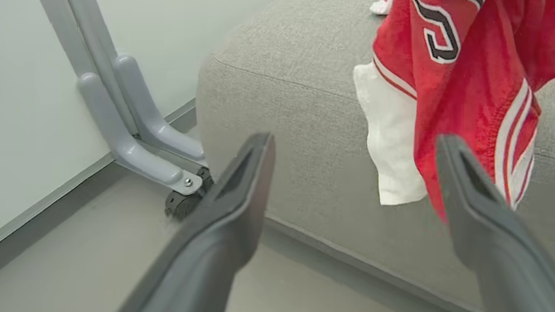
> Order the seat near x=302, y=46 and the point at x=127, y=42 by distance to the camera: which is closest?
That's the seat near x=302, y=46.
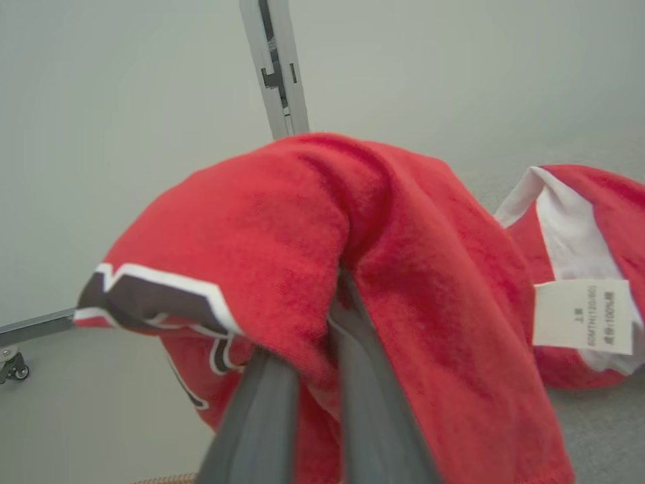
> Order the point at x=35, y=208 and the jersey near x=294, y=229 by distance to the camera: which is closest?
That's the jersey near x=294, y=229.
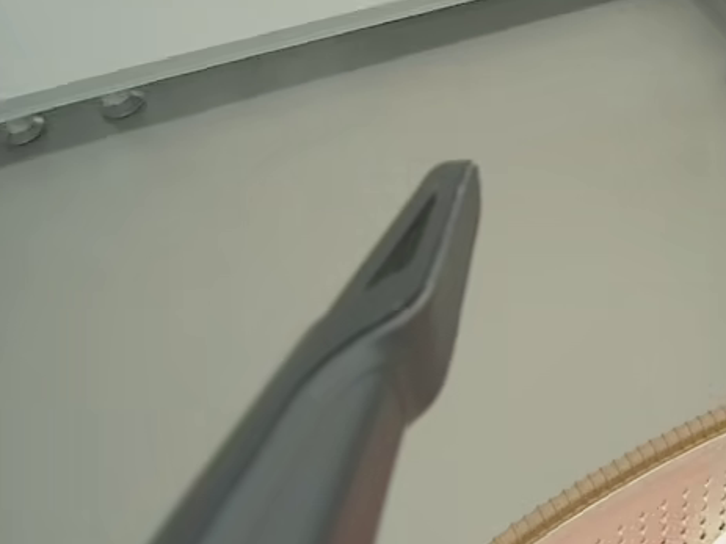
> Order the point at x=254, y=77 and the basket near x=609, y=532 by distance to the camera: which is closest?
That's the basket near x=609, y=532.
